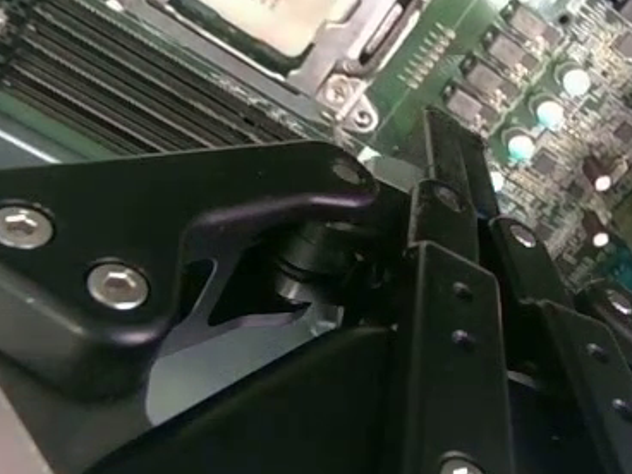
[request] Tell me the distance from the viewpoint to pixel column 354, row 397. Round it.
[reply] 8 cm
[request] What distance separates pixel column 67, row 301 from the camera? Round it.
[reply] 7 cm
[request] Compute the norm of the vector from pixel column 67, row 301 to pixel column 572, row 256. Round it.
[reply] 21 cm
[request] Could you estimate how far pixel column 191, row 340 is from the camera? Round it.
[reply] 10 cm
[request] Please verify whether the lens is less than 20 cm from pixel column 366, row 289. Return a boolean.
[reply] true
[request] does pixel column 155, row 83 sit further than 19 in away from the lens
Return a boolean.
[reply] false
